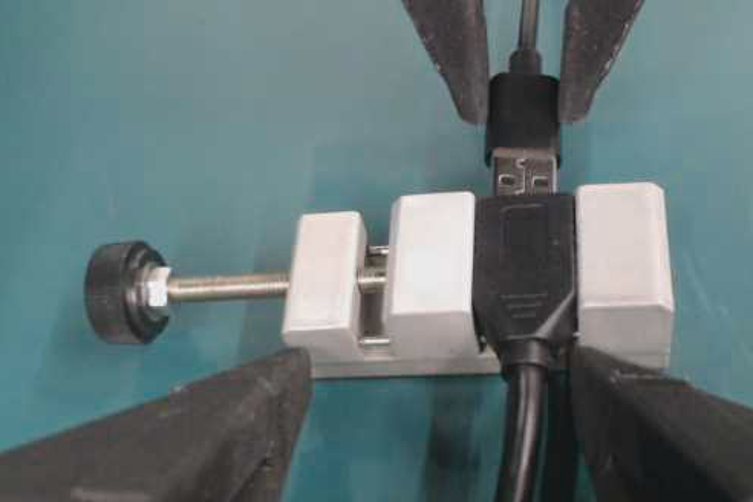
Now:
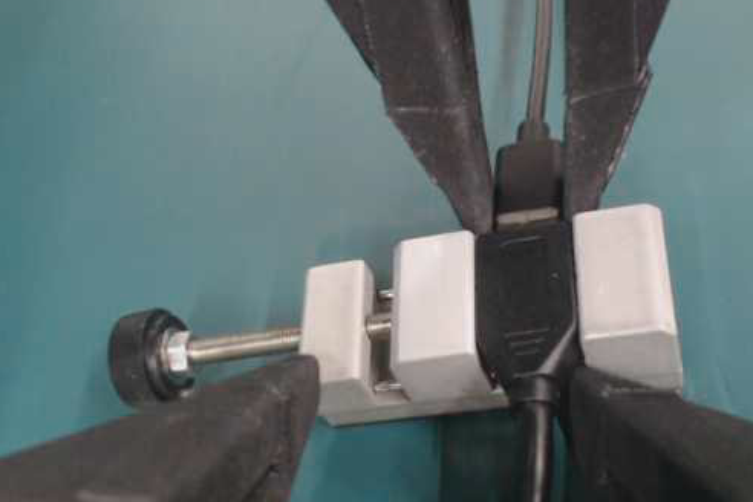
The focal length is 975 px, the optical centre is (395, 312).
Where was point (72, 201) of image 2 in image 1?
[71, 88]
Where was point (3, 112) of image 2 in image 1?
[3, 0]
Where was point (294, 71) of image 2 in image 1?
out of view
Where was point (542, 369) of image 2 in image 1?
moved
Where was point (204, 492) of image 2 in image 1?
on the gripper
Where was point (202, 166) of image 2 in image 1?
[203, 60]
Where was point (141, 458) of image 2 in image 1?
on the gripper
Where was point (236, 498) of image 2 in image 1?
on the gripper
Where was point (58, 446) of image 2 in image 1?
on the gripper
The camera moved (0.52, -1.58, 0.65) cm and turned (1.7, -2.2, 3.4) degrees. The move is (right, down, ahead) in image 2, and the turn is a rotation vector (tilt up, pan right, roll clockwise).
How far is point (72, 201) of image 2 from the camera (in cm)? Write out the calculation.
Match in image 1: (71, 88)
Lens distortion: small
With the camera's turn undone = (71, 88) rotated by (-1.7, 2.2, -3.4) degrees = (102, 139)
Shift in y = 139 − 201 = -62 px
Pixels from centre = 139 − 312 = -173 px
Depth = (focal length × move down − pixels from centre × move ahead) / shift = (975 × (-1.58) − (-173) × 0.65) / (-62) = (-1540.5 − (-112.45)) / (-62) = -1428.05 / (-62) = 23.0 cm
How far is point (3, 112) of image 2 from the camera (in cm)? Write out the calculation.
Match in image 1: (3, 0)
Lens distortion: small
With the camera's turn undone = (3, 0) rotated by (-1.7, 2.2, -3.4) degrees = (33, 58)
Shift in y = 58 − 112 = -54 px
Pixels from centre = 58 − 312 = -254 px
Depth = (focal length × move down − pixels from centre × move ahead) / shift = (975 × (-1.58) − (-254) × 0.65) / (-54) = (-1540.5 − (-165.1)) / (-54) = -1375.4 / (-54) = 25.5 cm
